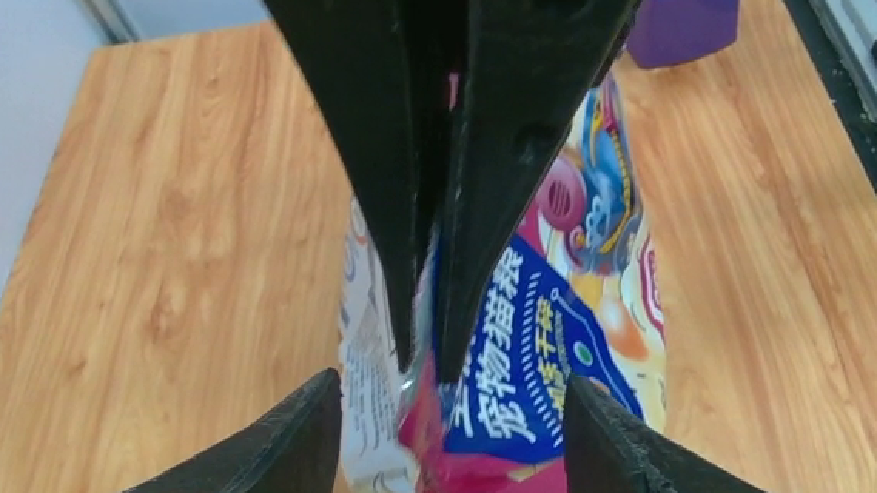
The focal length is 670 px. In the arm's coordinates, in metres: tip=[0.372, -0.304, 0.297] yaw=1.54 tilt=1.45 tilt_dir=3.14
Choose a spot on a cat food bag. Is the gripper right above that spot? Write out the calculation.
Cat food bag: pixel (452, 453)
Where the gripper would land: (495, 488)
Error right in the image ~ -0.011 m
Error up in the image ~ 0.006 m
Image right, in the arm's axes = (cos(yaw), sin(yaw)) = (cos(1.54), sin(1.54)) = (0.031, 1.000)
Image up, in the arm's axes = (-sin(yaw), cos(yaw)) = (-1.000, 0.031)
Move = error right * image right + error up * image up = -0.011 * (0.031, 1.000) + 0.006 * (-1.000, 0.031) = (-0.006, -0.011) m
New position = tip + move = (0.372, -0.304) + (-0.006, -0.011) = (0.366, -0.315) m
Distance to move = sqrt((-0.006)**2 + (-0.011)**2) = 0.013 m
Lined up (within 0.02 m)? 0.013 < 0.02, so yes
